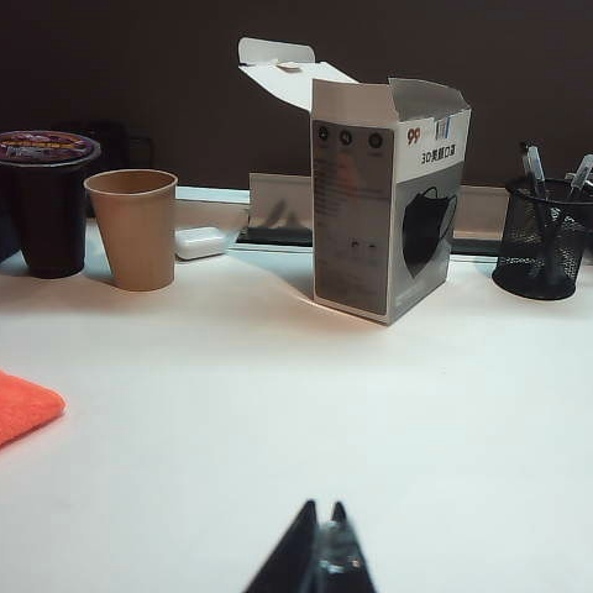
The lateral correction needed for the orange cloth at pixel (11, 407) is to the left.
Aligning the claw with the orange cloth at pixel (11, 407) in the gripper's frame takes 21.2 cm left and 14.1 cm down.
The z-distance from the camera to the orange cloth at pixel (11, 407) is 33.7 cm.
